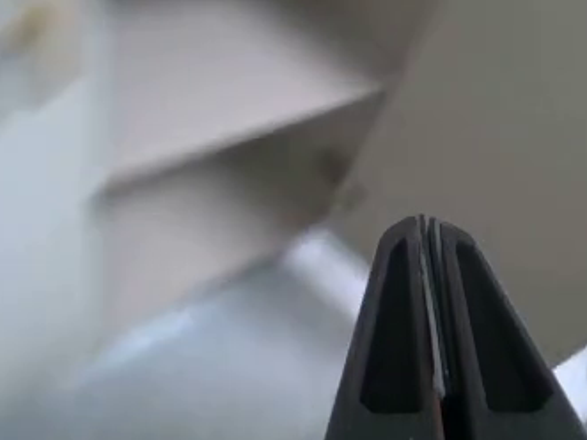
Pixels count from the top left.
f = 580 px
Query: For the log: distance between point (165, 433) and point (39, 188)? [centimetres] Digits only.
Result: 45.3
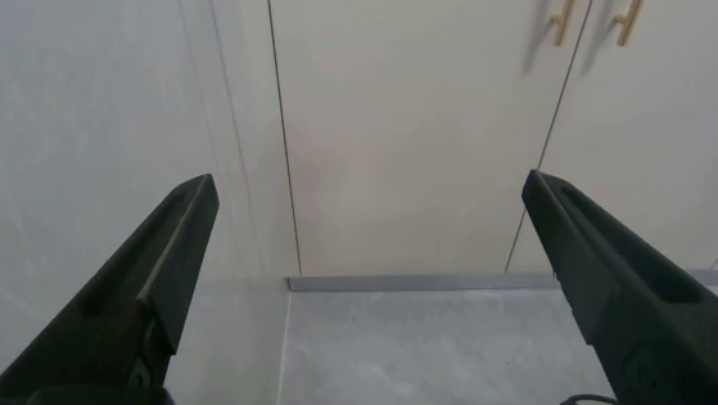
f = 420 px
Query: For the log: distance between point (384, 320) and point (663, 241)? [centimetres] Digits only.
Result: 53.8
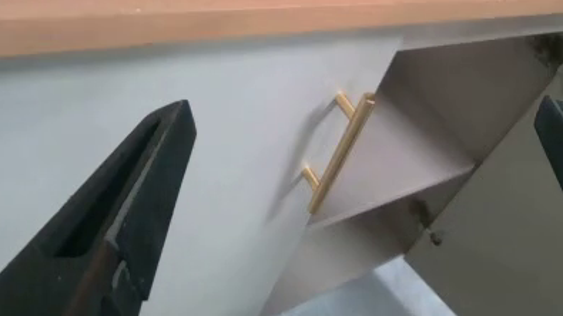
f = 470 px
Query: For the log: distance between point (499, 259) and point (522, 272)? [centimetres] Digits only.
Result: 4.0
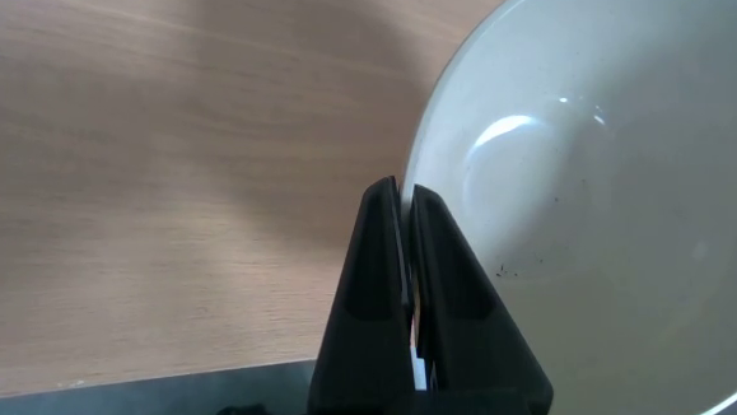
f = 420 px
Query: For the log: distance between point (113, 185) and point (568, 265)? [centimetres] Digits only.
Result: 18.8
